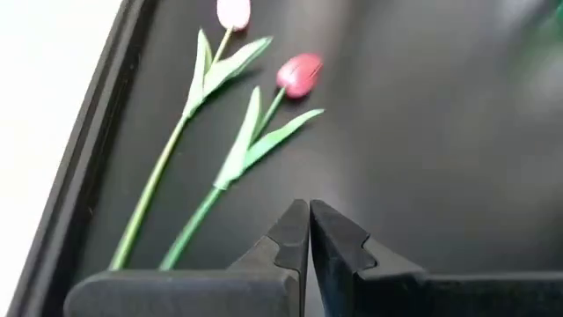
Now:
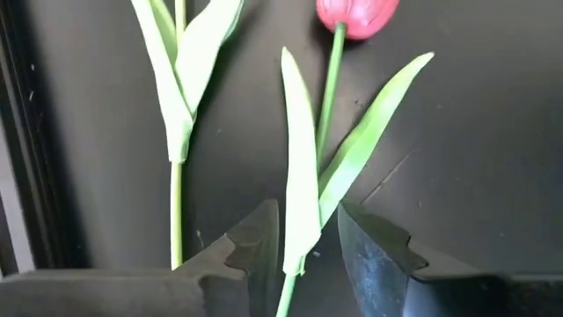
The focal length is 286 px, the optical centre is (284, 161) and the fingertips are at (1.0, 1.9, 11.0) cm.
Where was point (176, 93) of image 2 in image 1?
[200, 86]
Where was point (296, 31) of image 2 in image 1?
[269, 85]
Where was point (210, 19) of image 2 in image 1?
[230, 62]
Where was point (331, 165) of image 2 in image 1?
[258, 139]
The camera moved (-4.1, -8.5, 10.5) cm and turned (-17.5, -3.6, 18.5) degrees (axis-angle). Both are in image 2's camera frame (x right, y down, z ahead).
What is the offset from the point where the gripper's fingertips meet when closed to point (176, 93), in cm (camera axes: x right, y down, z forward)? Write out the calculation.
Same point in image 1: (200, 86)
Lens distortion: small
With the camera's turn undone = (200, 86) rotated by (17.5, 3.6, -18.5) degrees = (174, 19)
Parallax in y = 19 - 93 = -74 px
Pixels from centre = 19 - 161 = -142 px
Depth = (focal length * move down - pixels from centre * move ahead) / parallax = (286 * (-8.5) - (-142) * 10.5) / (-74) = (-2431 - (-1491)) / (-74) = -940 / (-74) = 12.7 cm
Right of the camera = (x - centre x) * depth / focal length = (176 - 284) * 12.7 / 286 = -4.8 cm
Down from the camera = (y - centre y) * depth / focal length = (93 - 161) * 12.7 / 286 = -3.0 cm
Offset = (right, down, depth) - fingertips = (-4.8, -3.0, 12.7) - (1.0, 1.9, 11.0) = (-5.8, -4.9, 1.7) cm
Would closing now pinch that exact spot? no
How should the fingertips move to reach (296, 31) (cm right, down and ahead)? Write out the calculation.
Same point in image 1: (269, 85)
Lens distortion: small
With the camera's turn undone = (269, 85) rotated by (17.5, 3.6, -18.5) degrees = (244, -11)
Parallax in x = 244 - 296 = -52 px
Pixels from centre = 244 - 284 = -40 px
Depth = (focal length * move right - pixels from centre * move ahead) / parallax = (286 * (-4.1) - (-40) * 10.5) / (-52) = (-1172.6 - (-420)) / (-52) = -752.6 / (-52) = 14.5 cm
Right of the camera = (x - centre x) * depth / focal length = (296 - 284) * 14.5 / 286 = 0.6 cm
Down from the camera = (y - centre y) * depth / focal length = (31 - 161) * 14.5 / 286 = -6.6 cm
Offset = (right, down, depth) - fingertips = (0.6, -6.6, 14.5) - (1.0, 1.9, 11.0) = (-0.4, -8.5, 3.5) cm
Would closing now pinch that exact spot? no
